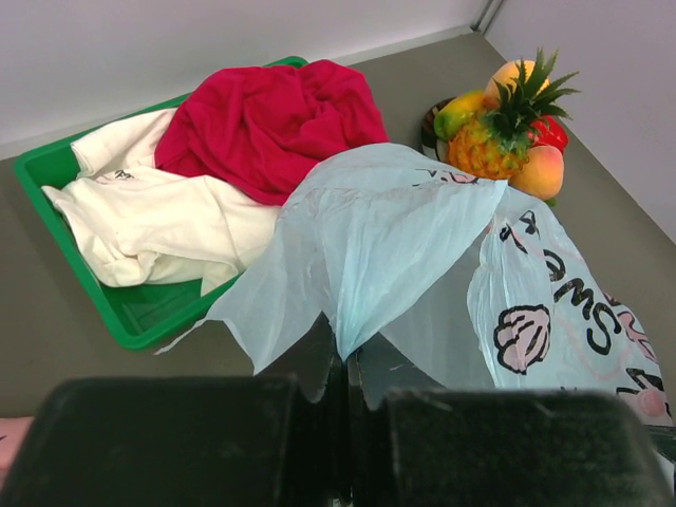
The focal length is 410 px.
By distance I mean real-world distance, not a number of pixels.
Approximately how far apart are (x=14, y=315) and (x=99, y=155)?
0.18 meters

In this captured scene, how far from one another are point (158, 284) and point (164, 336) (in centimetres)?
8.9

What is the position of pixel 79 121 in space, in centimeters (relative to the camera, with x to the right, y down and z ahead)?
(-33.5, -16.8, 51.9)

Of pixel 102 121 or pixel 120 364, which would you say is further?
pixel 102 121

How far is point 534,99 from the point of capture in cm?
47.0

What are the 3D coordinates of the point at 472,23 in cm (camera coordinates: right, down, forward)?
(25.6, -45.6, 80.9)

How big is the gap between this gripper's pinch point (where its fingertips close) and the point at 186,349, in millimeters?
335

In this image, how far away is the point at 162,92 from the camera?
21.70 inches

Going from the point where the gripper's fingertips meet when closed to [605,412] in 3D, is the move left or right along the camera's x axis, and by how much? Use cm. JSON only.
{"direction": "right", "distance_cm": 2.1}

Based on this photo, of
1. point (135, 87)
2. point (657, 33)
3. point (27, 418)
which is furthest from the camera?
point (657, 33)

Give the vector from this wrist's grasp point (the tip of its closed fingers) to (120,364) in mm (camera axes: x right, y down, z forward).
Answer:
(-224, 92, 260)

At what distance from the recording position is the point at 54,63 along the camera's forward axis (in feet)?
1.47

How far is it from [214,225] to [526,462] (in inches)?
18.13

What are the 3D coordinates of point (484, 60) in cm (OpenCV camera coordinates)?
(26.0, -35.7, 75.6)

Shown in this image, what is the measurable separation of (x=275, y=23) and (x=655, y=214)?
2.182 ft

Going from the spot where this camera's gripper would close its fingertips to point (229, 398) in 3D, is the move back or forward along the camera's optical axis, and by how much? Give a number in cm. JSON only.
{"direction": "back", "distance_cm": 11.6}

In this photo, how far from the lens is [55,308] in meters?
0.42

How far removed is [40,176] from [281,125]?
0.27 m

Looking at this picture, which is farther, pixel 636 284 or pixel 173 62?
pixel 636 284

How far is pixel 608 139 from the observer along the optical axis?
2.285 feet

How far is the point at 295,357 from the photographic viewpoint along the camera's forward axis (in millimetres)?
93

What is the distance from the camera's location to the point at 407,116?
2.124 feet

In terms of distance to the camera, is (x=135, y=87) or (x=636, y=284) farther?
(x=636, y=284)

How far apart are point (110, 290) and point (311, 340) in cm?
39.2

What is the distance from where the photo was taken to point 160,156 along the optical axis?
46.8 centimetres

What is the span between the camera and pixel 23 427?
34.9 centimetres

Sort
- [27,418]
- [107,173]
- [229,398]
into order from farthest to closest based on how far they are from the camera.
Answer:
[107,173], [27,418], [229,398]
